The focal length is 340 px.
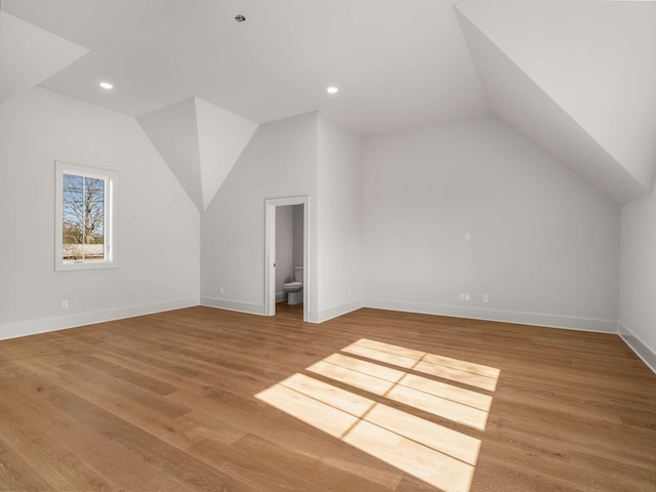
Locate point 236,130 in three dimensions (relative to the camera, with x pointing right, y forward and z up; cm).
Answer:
(-152, 570, 191)

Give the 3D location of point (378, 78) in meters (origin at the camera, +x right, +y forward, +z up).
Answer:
(0.62, 4.20, 2.04)

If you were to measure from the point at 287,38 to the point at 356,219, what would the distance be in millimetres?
3514

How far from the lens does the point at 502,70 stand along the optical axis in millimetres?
3447

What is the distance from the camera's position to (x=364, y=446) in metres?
2.05

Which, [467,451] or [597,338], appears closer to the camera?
[467,451]

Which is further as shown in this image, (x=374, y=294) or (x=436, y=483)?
(x=374, y=294)

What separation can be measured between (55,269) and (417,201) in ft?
18.5

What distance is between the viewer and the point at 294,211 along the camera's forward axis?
800 centimetres

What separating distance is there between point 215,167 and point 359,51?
11.1 ft

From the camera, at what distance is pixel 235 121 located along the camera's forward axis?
18.2 ft

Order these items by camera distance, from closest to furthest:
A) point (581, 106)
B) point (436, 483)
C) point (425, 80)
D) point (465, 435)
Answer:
point (436, 483)
point (465, 435)
point (581, 106)
point (425, 80)

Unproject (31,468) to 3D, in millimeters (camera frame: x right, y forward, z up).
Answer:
(-1586, 1839, -1192)

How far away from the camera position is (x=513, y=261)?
5.25 metres

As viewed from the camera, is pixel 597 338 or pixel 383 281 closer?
pixel 597 338

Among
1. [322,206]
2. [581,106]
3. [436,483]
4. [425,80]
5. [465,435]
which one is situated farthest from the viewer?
[322,206]

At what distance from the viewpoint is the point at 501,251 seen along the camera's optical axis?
5.34m

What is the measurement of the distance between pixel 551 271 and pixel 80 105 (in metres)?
7.30

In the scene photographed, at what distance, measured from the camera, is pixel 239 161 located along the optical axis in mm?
6148

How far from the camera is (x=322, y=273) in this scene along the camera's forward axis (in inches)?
210

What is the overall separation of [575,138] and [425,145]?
263 centimetres

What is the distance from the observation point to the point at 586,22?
2.50 meters

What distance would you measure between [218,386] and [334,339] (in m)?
1.77
